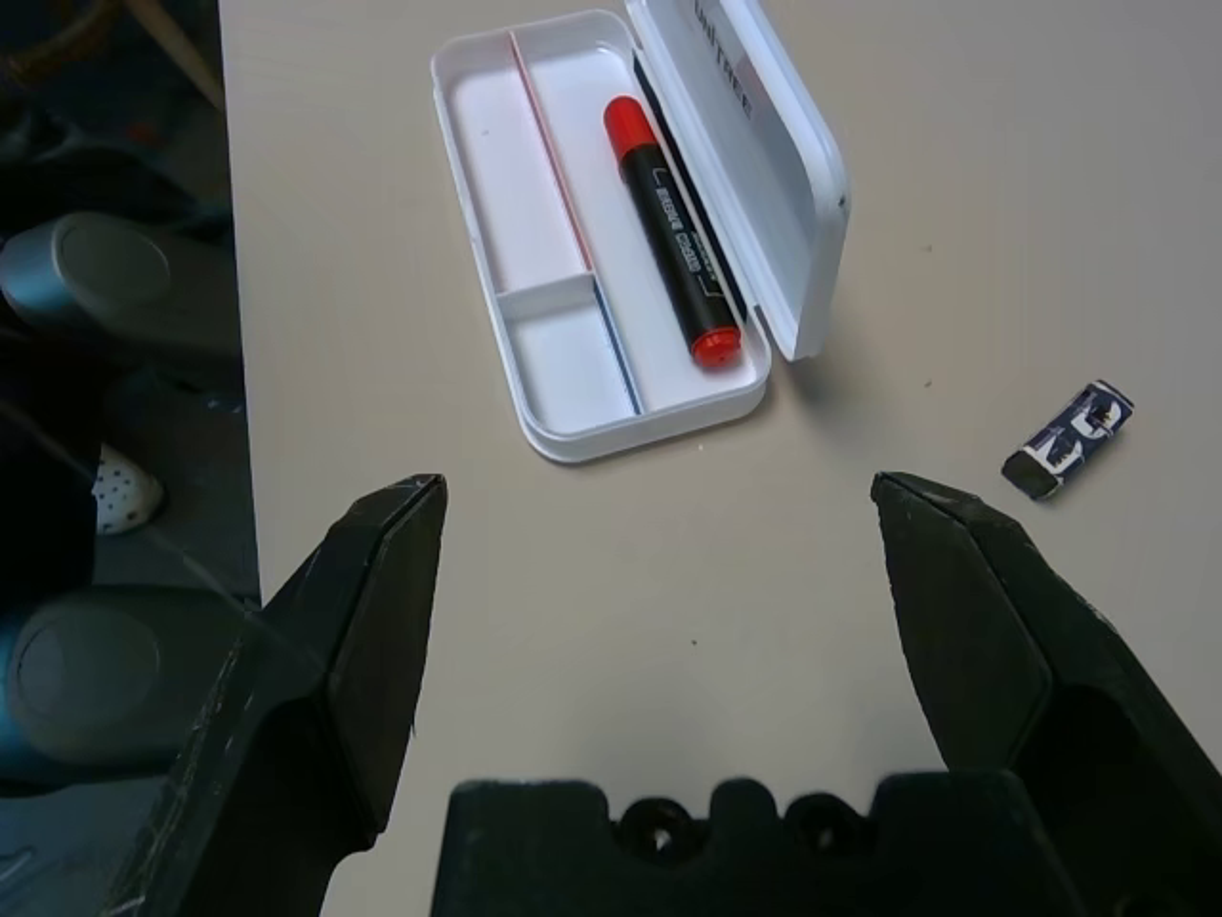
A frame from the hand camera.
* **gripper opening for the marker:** 17mm
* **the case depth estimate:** 263mm
